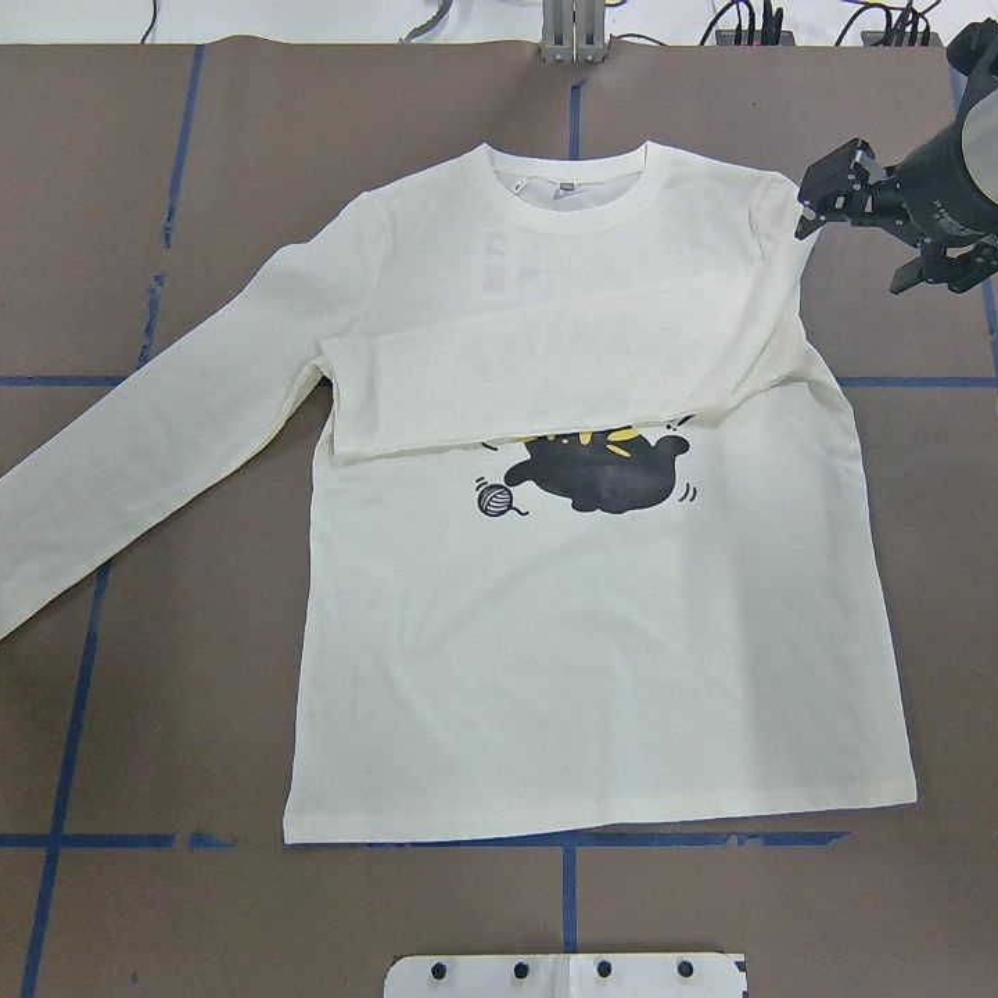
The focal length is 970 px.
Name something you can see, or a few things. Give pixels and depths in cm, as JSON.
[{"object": "aluminium frame post", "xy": [573, 31], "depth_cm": 99.2}]
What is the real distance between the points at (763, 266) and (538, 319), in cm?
22.2
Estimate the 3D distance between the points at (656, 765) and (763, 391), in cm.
35.1
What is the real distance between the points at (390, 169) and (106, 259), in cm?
28.8
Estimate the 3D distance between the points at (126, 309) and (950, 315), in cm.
78.9
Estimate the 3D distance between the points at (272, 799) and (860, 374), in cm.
62.7
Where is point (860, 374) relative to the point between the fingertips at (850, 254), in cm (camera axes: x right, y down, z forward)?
4.5, 7.8, 13.7
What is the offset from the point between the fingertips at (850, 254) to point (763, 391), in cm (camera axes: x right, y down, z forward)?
-4.7, 9.4, 12.9
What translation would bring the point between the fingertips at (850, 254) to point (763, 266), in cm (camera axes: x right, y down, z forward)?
-4.0, -3.0, 16.7
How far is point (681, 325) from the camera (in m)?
0.919
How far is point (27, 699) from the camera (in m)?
0.791
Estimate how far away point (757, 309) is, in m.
0.902
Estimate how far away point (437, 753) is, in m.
0.779
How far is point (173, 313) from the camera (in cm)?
92.5
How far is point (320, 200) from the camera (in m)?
0.972
